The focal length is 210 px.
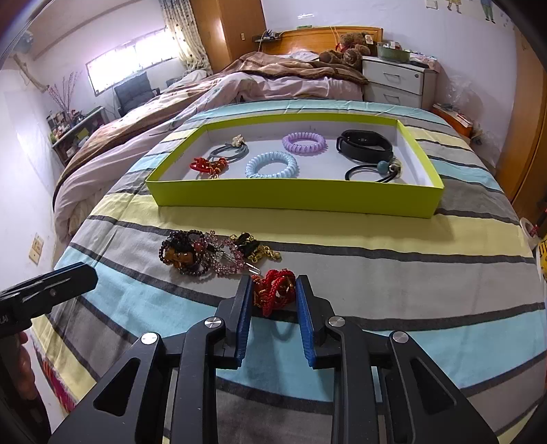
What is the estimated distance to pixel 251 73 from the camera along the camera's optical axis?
32.48 inches

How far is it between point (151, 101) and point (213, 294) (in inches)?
83.38

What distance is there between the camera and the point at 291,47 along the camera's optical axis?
1602 millimetres

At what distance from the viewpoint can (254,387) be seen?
3.47 inches

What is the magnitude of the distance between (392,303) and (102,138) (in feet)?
3.926

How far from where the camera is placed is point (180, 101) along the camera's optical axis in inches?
32.01

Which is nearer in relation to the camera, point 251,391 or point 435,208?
point 251,391

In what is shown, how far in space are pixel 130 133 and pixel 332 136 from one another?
2.583ft

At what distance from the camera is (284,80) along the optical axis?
881 millimetres

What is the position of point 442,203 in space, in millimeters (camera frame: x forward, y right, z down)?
(155, 162, -19)

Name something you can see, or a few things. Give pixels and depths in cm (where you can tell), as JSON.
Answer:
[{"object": "white nightstand", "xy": [398, 81], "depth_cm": 83.3}, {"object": "black band", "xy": [365, 144]}, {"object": "red braided bracelet", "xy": [274, 290]}, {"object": "lime-green tray", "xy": [298, 196], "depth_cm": 16.2}]

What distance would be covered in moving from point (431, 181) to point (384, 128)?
12.3cm

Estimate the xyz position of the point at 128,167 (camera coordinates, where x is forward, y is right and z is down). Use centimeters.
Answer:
(56.0, -47.2, -18.4)

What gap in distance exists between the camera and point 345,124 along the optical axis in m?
0.245

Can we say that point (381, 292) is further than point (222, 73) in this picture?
No

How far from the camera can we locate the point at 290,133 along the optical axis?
27.0 centimetres

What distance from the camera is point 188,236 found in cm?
16.8

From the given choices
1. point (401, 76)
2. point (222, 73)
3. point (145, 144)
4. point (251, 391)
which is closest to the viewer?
point (251, 391)
